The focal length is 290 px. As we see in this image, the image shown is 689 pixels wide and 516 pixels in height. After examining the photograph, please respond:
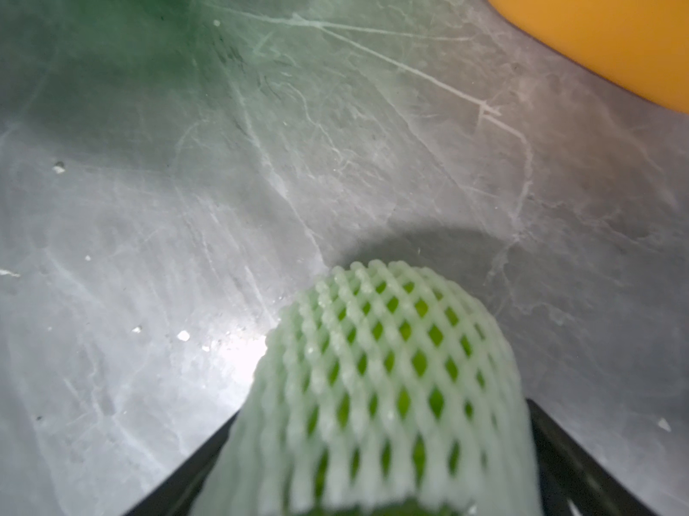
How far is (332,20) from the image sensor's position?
127 millimetres

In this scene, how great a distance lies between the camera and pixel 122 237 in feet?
0.47

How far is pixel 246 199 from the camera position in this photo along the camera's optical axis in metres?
0.14

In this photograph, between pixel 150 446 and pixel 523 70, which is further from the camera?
pixel 150 446

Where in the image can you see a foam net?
[357, 322]

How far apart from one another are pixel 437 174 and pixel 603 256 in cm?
7.8

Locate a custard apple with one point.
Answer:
(402, 333)

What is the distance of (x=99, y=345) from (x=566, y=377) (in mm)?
207

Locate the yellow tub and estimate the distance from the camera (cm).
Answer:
(648,54), 8.2 cm

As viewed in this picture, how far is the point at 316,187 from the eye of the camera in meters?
0.13

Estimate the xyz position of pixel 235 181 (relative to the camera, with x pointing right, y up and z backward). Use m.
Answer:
(-0.047, 0.032, -0.135)

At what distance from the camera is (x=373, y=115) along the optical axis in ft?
0.41

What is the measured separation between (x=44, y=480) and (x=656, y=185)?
29.7 cm

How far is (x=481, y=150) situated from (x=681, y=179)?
0.282 ft

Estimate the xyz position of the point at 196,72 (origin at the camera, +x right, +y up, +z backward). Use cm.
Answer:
(-6.5, 7.8, -13.7)

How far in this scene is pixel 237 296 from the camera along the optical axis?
0.447 ft

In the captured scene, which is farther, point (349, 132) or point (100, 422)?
point (100, 422)

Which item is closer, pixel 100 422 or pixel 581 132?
pixel 581 132

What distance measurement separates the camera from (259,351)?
135 mm

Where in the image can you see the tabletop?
[178,223]

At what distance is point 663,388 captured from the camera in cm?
10.8
